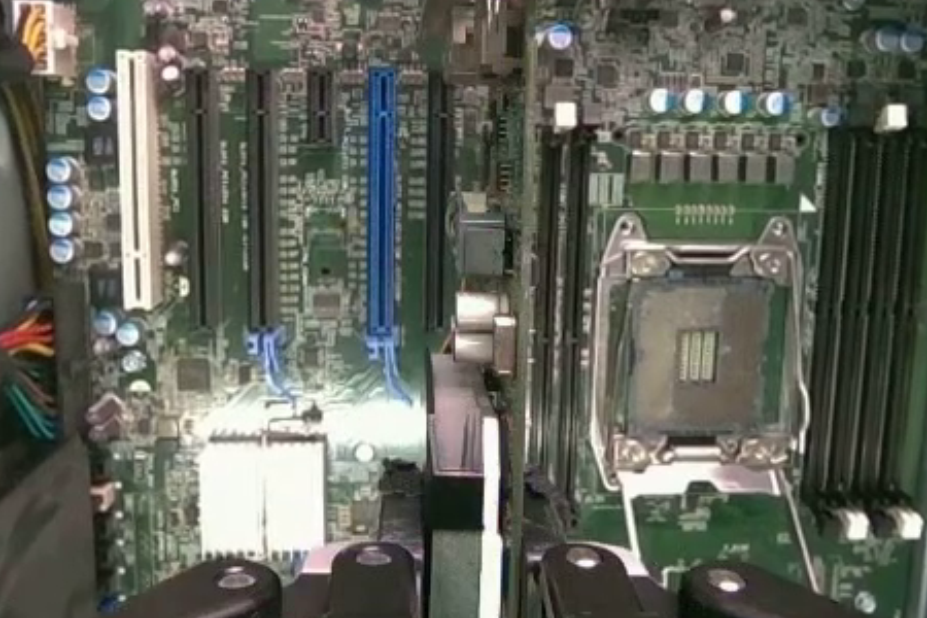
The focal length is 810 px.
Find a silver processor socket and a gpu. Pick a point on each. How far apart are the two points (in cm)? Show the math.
Silver processor socket: at (695, 345), depth: about 29.6 cm
Gpu: at (466, 561), depth: about 12.2 cm
Gap in the image plane: about 9.3 cm
Depth gap = 29.6 - 12.2 = 17.4 cm
Total distance = sqrt(gap in the image plane^2 + depth gap^2) = sqrt(9.3^2 + 17.4^2) = 19.7 cm
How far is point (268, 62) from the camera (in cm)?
27.7
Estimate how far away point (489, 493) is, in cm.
12.3
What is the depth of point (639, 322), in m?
0.292
